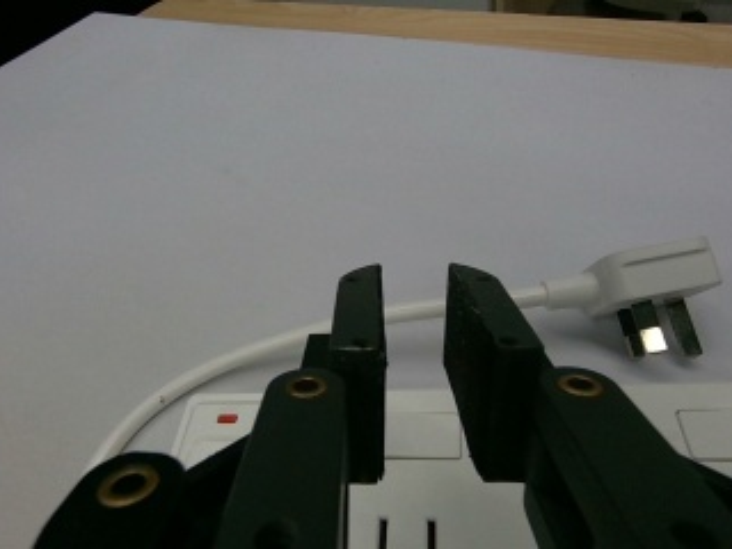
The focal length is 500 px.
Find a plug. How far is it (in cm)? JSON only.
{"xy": [641, 280], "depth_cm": 15.6}
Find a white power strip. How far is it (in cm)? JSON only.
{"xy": [431, 508], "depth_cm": 13.1}
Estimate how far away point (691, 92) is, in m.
0.27
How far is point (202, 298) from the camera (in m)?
0.23
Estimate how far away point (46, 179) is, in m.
0.33
